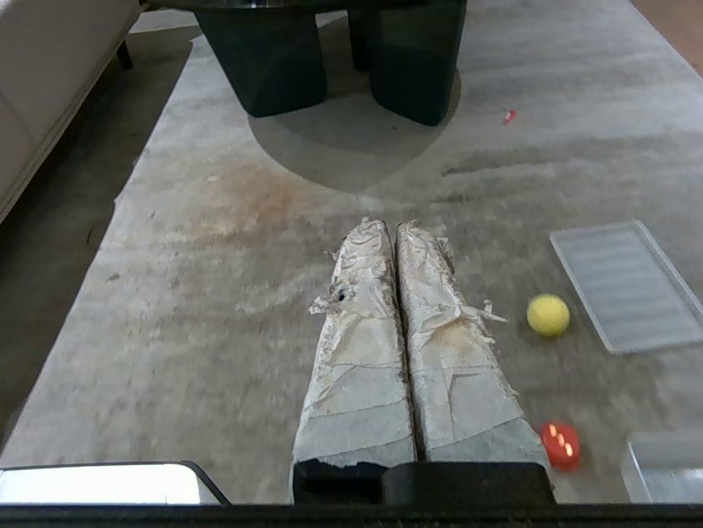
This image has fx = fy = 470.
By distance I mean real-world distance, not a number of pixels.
A straight line from pixel [675, 182] to pixel [439, 117] would be 541 mm long.
Between pixel [273, 125] and pixel [426, 114], the distance is 422 mm.
Pixel [182, 100] is at a depth of 1461 mm.
Looking through the camera, pixel [675, 182] is about 985 mm away.
The distance from the camera to pixel [426, 114] is 1193 mm.
The depth of pixel [273, 125] is 1305 mm.
